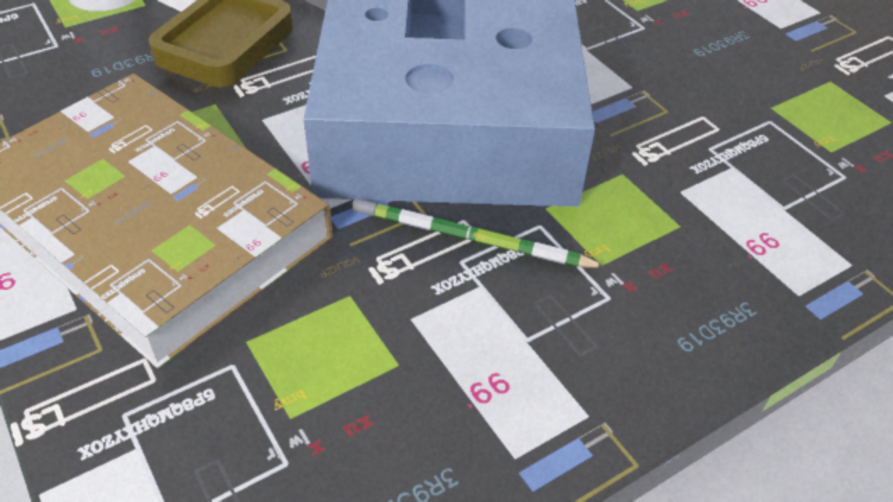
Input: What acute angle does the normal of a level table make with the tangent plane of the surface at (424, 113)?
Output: 90°
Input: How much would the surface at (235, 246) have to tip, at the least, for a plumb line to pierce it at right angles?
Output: 0°
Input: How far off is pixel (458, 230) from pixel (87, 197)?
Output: 0.199 m
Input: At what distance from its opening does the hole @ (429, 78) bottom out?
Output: 0.003 m
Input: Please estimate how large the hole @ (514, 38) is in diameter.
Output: 0.022 m
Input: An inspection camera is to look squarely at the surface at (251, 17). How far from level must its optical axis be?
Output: 89°
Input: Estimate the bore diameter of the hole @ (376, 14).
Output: 0.015 m
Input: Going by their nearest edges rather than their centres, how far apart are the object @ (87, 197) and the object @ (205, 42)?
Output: 0.038 m
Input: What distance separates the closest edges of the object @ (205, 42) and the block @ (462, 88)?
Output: 0.035 m
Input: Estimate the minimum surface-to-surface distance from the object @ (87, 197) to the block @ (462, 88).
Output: 0.014 m
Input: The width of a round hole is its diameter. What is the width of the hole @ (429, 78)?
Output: 0.027 m
